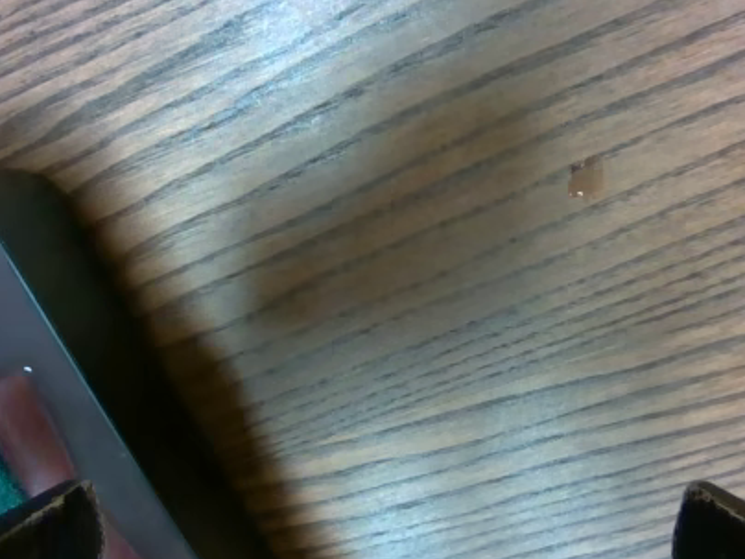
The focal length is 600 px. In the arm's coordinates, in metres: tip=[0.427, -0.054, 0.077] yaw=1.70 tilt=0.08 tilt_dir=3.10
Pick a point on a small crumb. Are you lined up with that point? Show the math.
Small crumb: at (585, 185)
Spot straight below the gripper: (382, 319)
Error right in the image ≈ 0.053 m
Error up in the image ≈ 0.038 m
Image right, in the arm's axes = (cos(yaw), sin(yaw)) = (cos(1.70), sin(1.70)) = (-0.129, 0.992)
Image up, in the arm's axes = (-sin(yaw), cos(yaw)) = (-0.992, -0.129)
Move = error right × image right + error up × image up = 0.053 × (-0.129, 0.992) + 0.038 × (-0.992, -0.129) = (-0.045, 0.048) m
Goal = tip + move = (0.427, -0.054) + (-0.045, 0.048) = (0.382, -0.006) m
Distance to move = √((-0.045)² + 0.048²) = 0.066 m
Lined up (within 0.02 m)? 0.066 ≥ 0.02, so no
